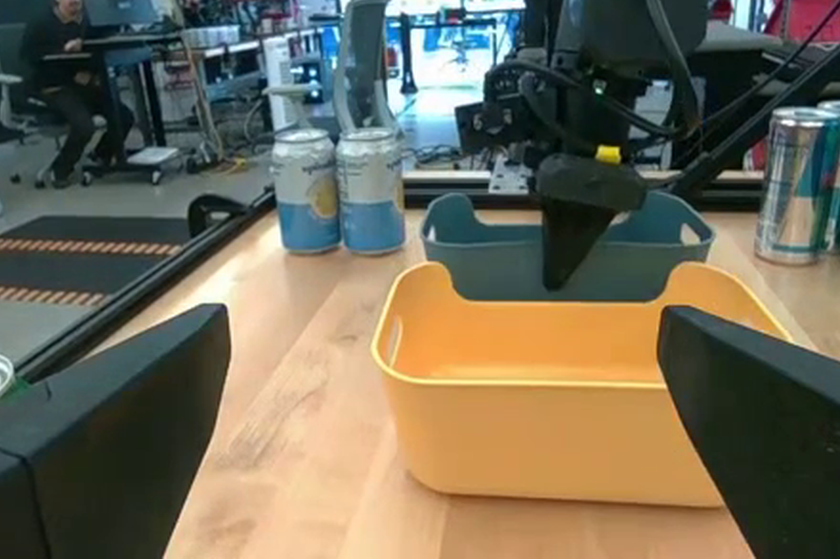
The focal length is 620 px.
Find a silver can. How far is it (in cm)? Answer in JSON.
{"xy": [369, 187], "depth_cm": 62.0}
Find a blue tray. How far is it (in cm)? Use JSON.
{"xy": [487, 254], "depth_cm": 42.3}
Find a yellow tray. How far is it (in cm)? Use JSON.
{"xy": [535, 414], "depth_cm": 28.9}
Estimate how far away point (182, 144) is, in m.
4.462
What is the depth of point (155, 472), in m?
0.079
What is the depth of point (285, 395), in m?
0.425
